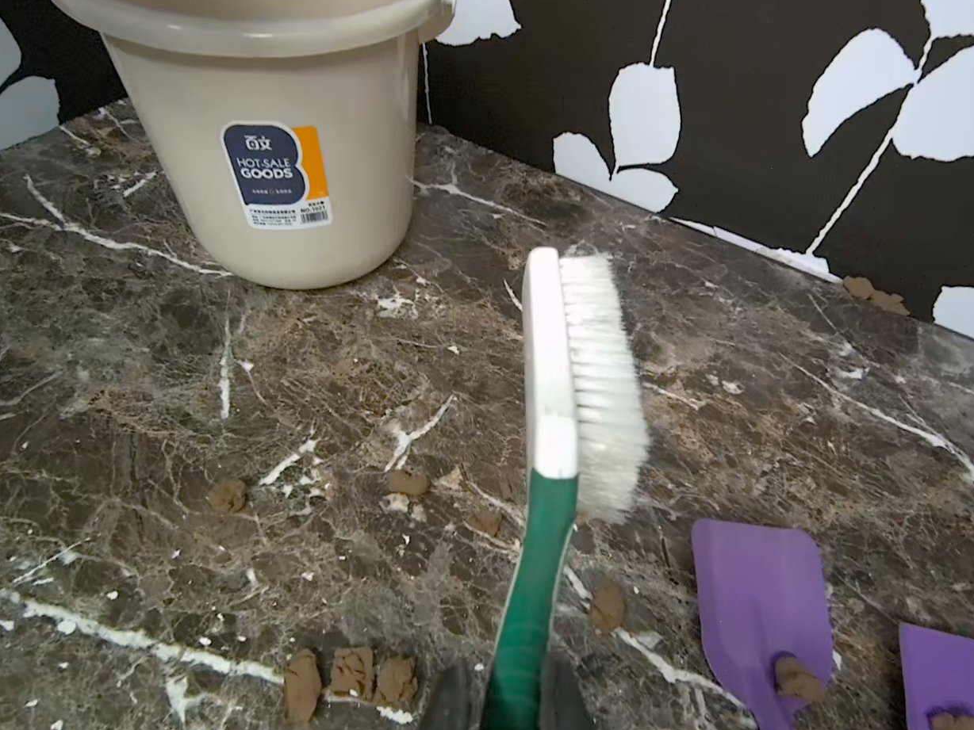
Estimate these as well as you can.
(1) on the wrist cam picture how far up or down is the brush at column 588, row 436 from where the fingers aim
Options: 21 mm up | 21 mm down
Solution: 21 mm up
(2) The brush at column 588, row 436 sits on which side of the fingers, left or right?
Options: right | left
Solution: right
(3) How far is it, along the gripper's heading, from the fingertips to the brush at column 588, row 436?
Options: 46 mm | 91 mm
Solution: 46 mm
